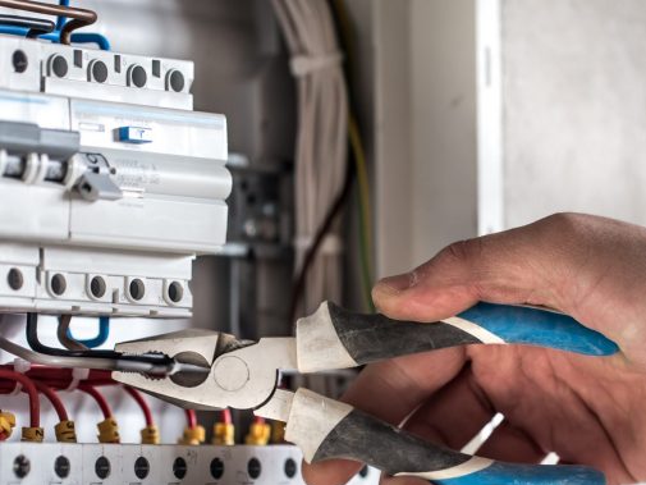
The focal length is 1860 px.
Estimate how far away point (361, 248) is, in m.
0.86
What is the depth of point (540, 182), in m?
0.83
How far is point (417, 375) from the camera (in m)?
0.80
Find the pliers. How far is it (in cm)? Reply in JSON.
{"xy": [352, 425], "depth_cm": 70.9}
